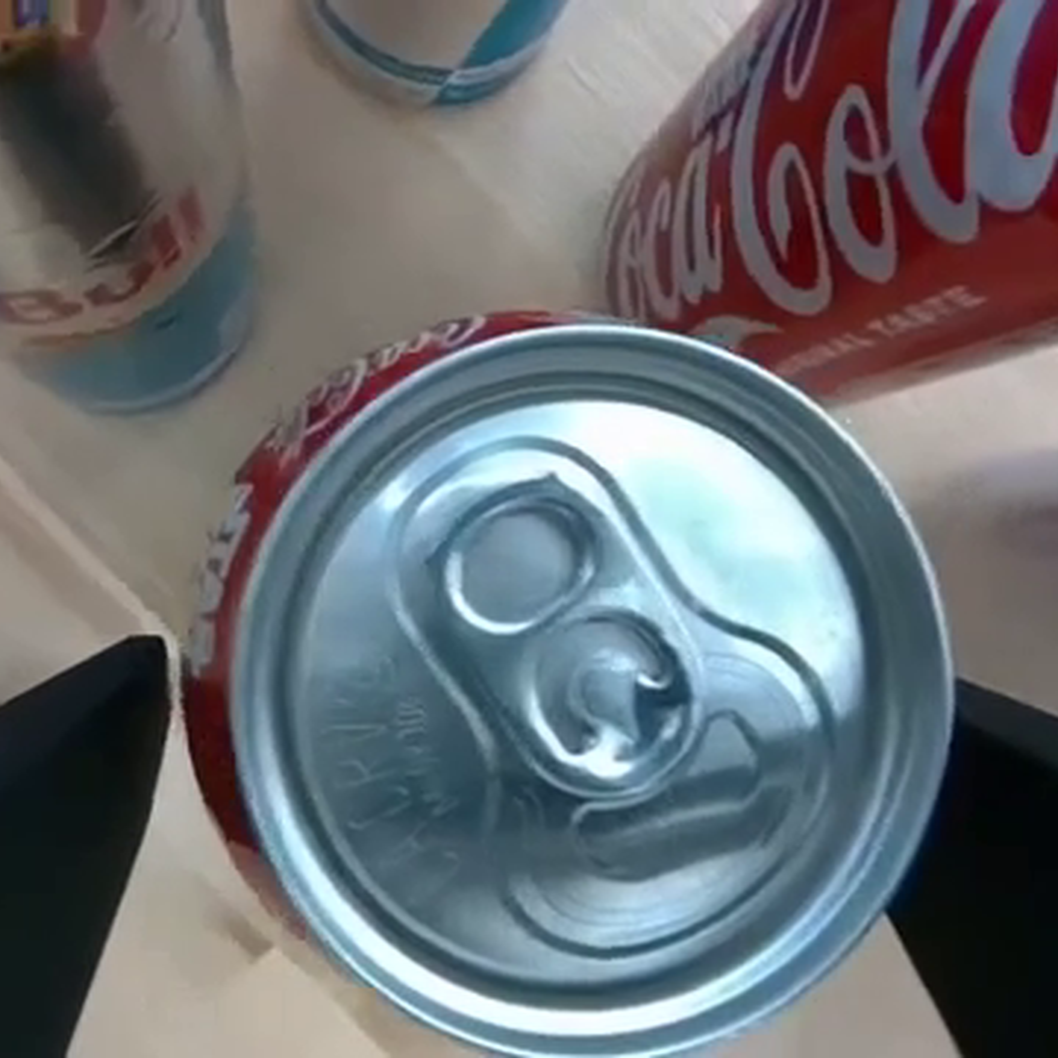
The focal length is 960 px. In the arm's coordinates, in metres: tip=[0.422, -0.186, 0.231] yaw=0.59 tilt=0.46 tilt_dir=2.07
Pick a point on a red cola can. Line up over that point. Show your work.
Red cola can: at (586, 677)
Spot straight below the gripper: (508, 689)
Gap right in the image ≈ 0.000 m
Gap up in the image ≈ 0.004 m
Image right, in the arm's axes = (cos(yaw), sin(yaw)) = (cos(0.59), sin(0.59)) = (0.831, 0.556)
Image up, in the arm's axes = (-sin(yaw), cos(yaw)) = (-0.556, 0.831)
Move = gap right · image right + gap up · image up = 0.000 · (0.831, 0.556) + 0.004 · (-0.556, 0.831) = (-0.002, 0.003) m
New position = tip + move = (0.422, -0.186) + (-0.002, 0.003) = (0.420, -0.183) m
Distance to move = √((-0.002)² + 0.003²) = 0.004 m
Lined up before moving (within 0.02 m)? 0.004 < 0.02, so yes
